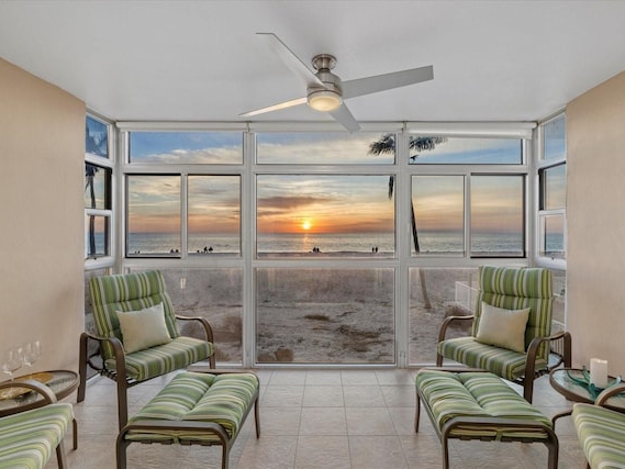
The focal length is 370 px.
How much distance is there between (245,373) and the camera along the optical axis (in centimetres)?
260

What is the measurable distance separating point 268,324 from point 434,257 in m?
1.93

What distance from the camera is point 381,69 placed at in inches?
104

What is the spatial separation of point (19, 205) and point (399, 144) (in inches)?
131

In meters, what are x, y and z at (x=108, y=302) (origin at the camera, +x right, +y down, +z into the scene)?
(-1.72, 0.58, 3.19)

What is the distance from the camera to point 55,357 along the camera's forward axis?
307cm

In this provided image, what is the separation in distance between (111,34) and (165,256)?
2.36 metres

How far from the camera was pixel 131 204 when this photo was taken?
414cm

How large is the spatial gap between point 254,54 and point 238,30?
10.8 inches

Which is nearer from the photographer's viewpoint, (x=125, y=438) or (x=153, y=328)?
(x=125, y=438)

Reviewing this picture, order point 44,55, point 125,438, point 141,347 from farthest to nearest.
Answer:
point 141,347 > point 44,55 > point 125,438

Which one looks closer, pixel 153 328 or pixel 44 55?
pixel 44 55

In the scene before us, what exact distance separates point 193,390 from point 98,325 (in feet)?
4.15

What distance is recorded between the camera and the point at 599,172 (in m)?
2.94

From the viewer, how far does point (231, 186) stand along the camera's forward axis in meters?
4.07

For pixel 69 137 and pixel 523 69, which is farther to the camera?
pixel 69 137

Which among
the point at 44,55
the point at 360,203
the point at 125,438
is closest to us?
the point at 125,438

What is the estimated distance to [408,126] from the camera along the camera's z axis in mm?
3797

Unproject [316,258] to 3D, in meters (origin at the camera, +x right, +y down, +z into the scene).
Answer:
(0.05, 0.26, 3.97)

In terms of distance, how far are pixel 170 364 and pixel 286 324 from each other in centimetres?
140

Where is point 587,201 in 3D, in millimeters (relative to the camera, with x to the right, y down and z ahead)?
(2312, -277, 3080)

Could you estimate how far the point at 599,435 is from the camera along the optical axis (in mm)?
1751

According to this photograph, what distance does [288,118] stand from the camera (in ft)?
12.3
